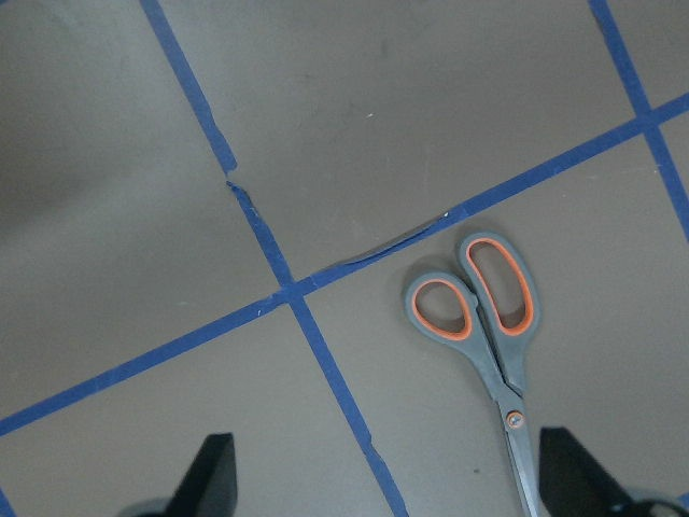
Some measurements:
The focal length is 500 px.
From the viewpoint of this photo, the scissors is 311mm away.
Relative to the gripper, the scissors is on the right.
